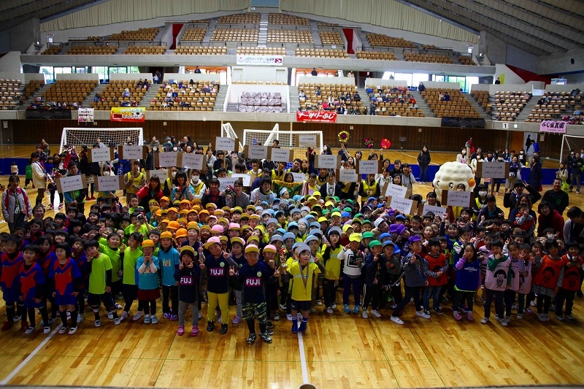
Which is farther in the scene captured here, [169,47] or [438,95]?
[169,47]

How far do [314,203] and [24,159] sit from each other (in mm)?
14869

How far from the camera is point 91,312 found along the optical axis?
789 cm

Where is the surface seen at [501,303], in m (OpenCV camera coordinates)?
(3.32, 1.72, 7.77)

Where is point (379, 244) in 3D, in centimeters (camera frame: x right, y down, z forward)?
(135, 77, 752)

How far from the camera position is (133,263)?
7.41 meters

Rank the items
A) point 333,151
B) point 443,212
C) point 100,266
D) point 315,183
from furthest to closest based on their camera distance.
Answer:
point 333,151 → point 315,183 → point 443,212 → point 100,266

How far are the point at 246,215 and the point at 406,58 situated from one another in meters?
32.7

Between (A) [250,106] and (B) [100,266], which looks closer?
(B) [100,266]

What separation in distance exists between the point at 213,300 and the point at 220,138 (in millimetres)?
7050

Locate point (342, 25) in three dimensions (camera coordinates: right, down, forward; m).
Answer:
(4.50, -15.19, 44.28)

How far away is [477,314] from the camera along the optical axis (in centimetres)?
814

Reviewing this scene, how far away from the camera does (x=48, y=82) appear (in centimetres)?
3569

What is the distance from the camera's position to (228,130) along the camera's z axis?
21.7m

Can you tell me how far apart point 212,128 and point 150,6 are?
18.0 meters

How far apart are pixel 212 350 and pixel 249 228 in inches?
76.9

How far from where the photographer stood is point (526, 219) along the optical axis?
366 inches

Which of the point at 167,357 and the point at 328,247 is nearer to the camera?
the point at 167,357

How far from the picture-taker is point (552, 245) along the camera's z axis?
7.62 m

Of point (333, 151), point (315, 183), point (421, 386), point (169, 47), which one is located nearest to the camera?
point (421, 386)

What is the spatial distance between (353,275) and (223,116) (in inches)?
942

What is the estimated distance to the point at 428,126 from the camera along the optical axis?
3181cm

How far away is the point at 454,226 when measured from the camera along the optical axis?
8266mm
